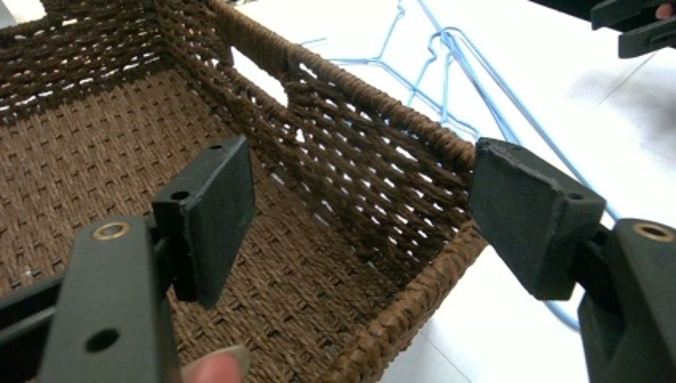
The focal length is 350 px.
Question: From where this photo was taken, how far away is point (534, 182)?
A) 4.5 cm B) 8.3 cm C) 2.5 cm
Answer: B)

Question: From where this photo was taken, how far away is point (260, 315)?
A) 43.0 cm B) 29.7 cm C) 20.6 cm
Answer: C)

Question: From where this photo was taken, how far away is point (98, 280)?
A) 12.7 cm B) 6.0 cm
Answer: B)

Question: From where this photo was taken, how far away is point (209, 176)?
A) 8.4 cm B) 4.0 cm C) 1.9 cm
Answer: A)

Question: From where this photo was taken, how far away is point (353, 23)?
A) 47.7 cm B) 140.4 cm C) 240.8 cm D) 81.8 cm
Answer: A)

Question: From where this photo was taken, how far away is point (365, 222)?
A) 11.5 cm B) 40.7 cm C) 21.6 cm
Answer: C)

